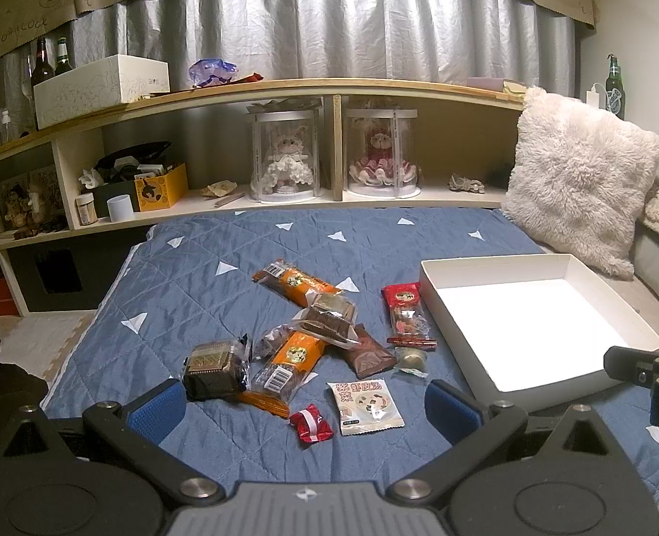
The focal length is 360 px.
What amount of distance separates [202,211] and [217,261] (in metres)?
0.275

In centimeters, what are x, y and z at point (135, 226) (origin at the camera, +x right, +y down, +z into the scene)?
(-48.7, -11.4, 81.9)

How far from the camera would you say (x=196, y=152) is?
1.034 metres

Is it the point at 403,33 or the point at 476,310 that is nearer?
the point at 476,310

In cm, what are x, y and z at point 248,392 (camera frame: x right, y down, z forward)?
(-8.6, 13.2, 36.2)

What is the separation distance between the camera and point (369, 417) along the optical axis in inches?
13.49

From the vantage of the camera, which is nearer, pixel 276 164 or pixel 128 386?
pixel 128 386

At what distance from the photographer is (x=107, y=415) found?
0.077 m

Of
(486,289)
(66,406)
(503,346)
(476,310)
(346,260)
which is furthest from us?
(346,260)

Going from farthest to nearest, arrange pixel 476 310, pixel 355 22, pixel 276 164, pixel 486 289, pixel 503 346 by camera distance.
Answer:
pixel 355 22 > pixel 276 164 > pixel 486 289 > pixel 476 310 > pixel 503 346

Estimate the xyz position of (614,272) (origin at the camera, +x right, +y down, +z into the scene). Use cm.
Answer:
(64.0, -0.7, 62.7)

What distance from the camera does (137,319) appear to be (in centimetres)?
45.4

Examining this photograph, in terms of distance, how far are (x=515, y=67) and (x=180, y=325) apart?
126.8 centimetres

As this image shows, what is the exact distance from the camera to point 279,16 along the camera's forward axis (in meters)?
0.909

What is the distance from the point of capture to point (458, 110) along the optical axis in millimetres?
1005

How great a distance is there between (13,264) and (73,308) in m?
0.270

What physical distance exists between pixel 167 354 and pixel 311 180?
0.584 m

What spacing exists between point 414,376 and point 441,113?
88.6cm

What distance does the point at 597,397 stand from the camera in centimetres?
33.9

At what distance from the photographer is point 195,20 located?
2.820 feet

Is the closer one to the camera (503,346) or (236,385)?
(236,385)

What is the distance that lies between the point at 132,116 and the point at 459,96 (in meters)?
0.756

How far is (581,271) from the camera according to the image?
21.67 inches
